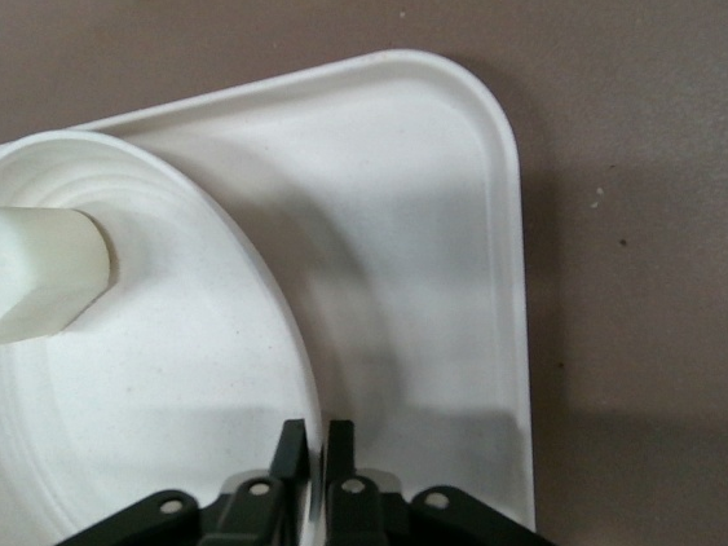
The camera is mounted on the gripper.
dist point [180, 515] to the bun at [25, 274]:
10.7 cm
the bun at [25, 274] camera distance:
16.3 cm
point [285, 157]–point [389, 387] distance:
7.9 cm
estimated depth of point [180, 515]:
10.6 cm
